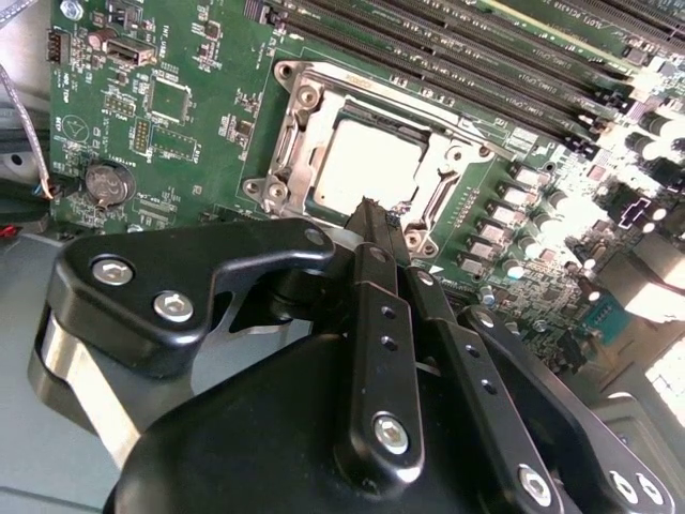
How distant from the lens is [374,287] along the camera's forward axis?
101 mm

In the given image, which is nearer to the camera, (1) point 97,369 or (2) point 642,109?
(1) point 97,369

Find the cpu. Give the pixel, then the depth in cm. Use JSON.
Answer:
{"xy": [375, 171], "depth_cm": 19.1}

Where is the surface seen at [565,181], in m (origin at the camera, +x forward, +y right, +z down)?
(0.198, 0.105, -0.034)

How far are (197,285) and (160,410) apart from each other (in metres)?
0.02

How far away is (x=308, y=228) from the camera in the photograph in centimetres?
11.8

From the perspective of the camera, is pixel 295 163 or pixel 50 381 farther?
pixel 295 163

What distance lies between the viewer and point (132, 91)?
0.605 feet

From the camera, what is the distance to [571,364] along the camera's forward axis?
0.769ft

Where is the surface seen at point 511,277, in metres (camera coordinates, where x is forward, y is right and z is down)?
(0.217, 0.087, 0.012)

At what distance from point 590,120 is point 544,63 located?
3.1 centimetres

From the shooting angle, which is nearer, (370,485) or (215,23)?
(370,485)

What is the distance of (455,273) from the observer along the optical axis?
8.92 inches

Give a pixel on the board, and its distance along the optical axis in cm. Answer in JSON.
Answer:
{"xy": [160, 96], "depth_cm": 18.5}

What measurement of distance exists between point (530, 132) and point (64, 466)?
0.22 m

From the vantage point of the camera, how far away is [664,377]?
0.20 m

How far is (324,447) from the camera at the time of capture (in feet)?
0.21

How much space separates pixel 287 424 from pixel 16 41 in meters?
0.22

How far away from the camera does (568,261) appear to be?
0.722 feet
